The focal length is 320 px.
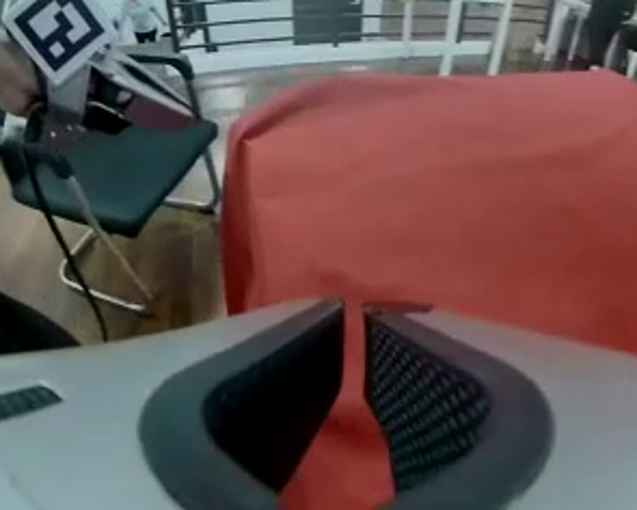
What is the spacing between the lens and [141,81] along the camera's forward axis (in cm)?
27.7

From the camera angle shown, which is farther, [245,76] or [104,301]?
[245,76]

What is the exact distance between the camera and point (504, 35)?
1884 millimetres

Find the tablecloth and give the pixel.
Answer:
(588, 221)

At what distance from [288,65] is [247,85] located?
20.33 inches

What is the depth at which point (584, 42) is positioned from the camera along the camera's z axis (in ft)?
8.241

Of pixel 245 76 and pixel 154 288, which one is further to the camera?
pixel 245 76

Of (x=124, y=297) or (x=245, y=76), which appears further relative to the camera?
(x=245, y=76)

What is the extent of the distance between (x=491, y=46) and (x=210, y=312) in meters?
3.546

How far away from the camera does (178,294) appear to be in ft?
3.835

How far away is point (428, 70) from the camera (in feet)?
7.965

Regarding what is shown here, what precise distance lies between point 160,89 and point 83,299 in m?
1.165

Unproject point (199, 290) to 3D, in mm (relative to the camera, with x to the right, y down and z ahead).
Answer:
(-415, 138, 1181)

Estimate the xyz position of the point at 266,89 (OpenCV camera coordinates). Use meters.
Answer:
(-0.411, -1.189, 2.187)

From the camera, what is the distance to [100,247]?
1293 mm

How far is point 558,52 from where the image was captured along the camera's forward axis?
9.204ft

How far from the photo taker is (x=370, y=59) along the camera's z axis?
258.5 centimetres

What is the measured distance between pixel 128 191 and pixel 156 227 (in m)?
0.602
